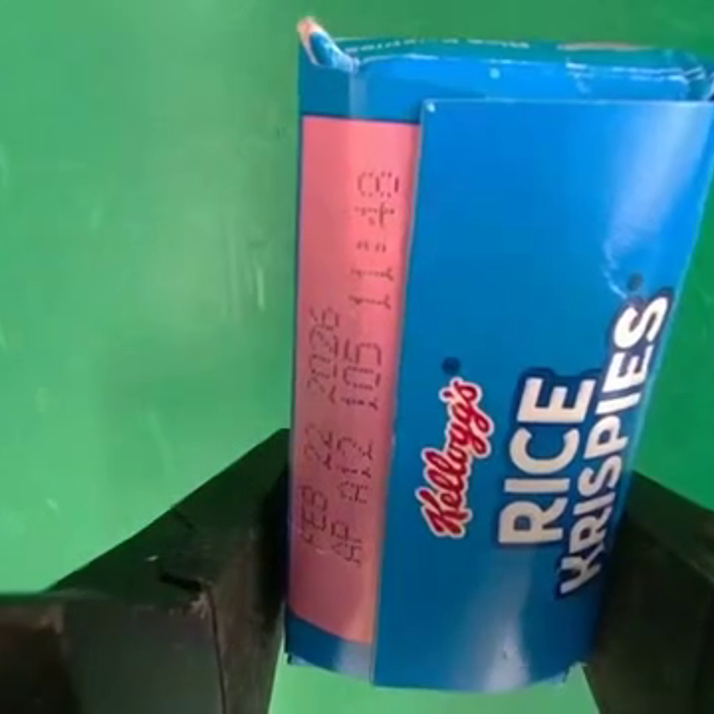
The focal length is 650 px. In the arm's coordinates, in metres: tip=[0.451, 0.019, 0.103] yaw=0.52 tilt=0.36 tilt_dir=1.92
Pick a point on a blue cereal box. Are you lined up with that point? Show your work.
Blue cereal box: at (504, 357)
Where the gripper would land: (435, 464)
Gap right in the image ≈ -0.001 m
Gap up in the image ≈ 0.019 m
Image right, in the arm's axes = (cos(yaw), sin(yaw)) = (cos(0.52), sin(0.52)) = (0.868, 0.497)
Image up, in the arm's axes = (-sin(yaw), cos(yaw)) = (-0.497, 0.868)
Move = gap right × image right + gap up × image up = -0.001 × (0.868, 0.497) + 0.019 × (-0.497, 0.868) = (-0.010, 0.016) m
New position = tip + move = (0.451, 0.019) + (-0.010, 0.016) = (0.441, 0.035) m
Distance to move = √((-0.010)² + 0.016²) = 0.019 m
Lined up (within 0.02 m)? 0.019 < 0.02, so yes
